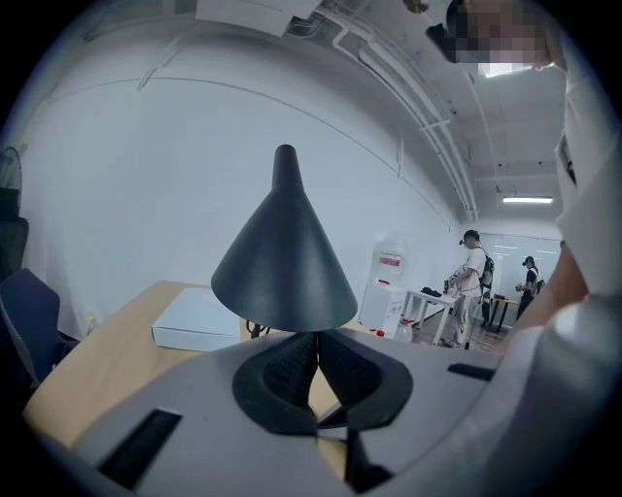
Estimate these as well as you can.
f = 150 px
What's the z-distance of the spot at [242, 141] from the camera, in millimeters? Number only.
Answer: 755
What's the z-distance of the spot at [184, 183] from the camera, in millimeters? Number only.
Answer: 635
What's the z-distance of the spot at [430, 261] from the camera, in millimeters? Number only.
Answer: 2128
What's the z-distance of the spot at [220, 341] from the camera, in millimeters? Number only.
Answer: 319
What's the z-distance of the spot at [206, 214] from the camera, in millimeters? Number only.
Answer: 724
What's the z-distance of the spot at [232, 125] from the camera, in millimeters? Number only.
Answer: 705
